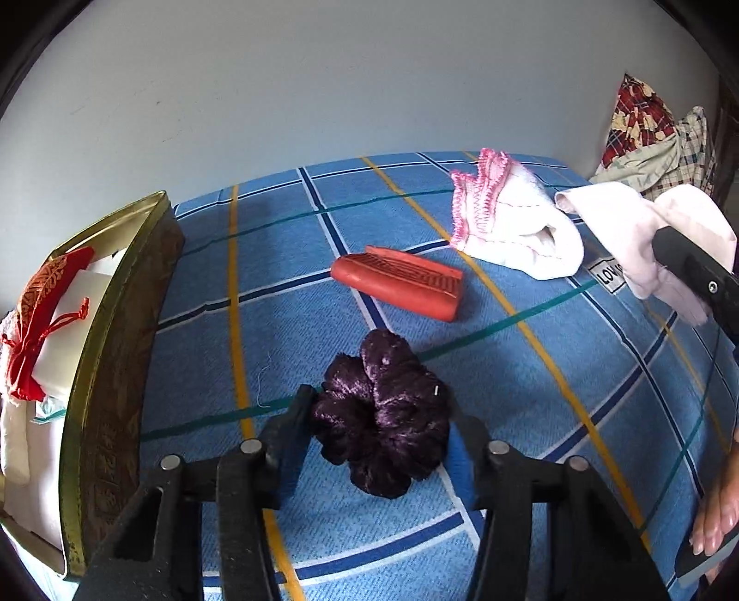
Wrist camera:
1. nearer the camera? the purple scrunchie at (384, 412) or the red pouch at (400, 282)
The purple scrunchie is closest.
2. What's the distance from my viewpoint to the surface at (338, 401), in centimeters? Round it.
Approximately 10cm.
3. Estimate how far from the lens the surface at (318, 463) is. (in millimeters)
It's 106mm away.
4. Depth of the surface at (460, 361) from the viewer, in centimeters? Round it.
Its depth is about 14cm.
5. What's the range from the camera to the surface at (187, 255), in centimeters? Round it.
Looks like 20cm.
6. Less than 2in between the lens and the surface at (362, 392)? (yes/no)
No
